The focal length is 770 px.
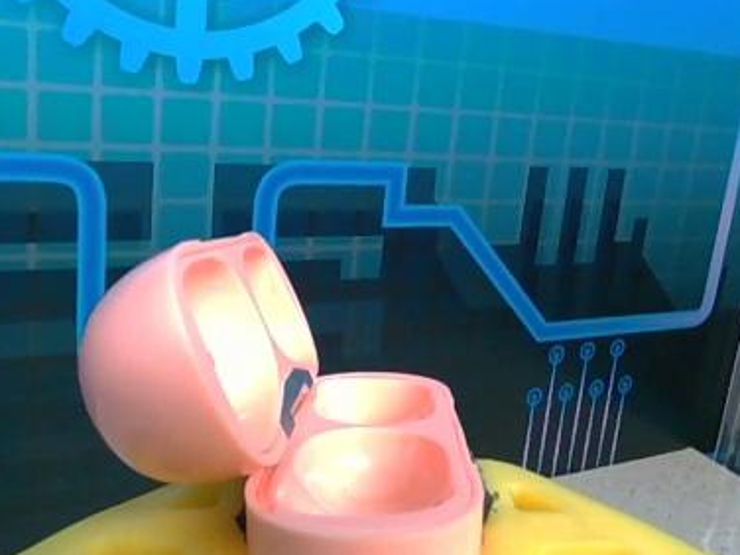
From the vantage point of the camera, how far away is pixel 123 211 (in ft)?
1.615

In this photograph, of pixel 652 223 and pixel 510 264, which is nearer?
pixel 510 264

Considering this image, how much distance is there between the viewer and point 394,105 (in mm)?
557

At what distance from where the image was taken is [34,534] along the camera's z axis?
0.527 metres

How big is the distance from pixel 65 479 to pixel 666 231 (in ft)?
1.812

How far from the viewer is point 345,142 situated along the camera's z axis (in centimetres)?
54.9

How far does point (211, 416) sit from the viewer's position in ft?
0.214

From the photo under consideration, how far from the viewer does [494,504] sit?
0.252 ft

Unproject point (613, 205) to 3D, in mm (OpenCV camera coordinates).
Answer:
(216, -64, 681)

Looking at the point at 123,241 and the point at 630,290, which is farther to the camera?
the point at 630,290

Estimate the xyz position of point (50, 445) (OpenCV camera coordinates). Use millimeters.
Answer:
(-214, 112, 514)

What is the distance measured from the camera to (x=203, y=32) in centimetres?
48.2

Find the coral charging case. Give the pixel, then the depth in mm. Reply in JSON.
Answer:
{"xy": [357, 496], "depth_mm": 75}

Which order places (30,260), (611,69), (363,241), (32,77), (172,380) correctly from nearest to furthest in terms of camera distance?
(172,380)
(32,77)
(30,260)
(363,241)
(611,69)

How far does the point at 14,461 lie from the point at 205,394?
506 mm

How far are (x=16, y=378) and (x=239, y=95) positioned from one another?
234 mm

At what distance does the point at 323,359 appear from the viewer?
59.1cm

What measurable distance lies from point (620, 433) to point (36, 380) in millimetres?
546
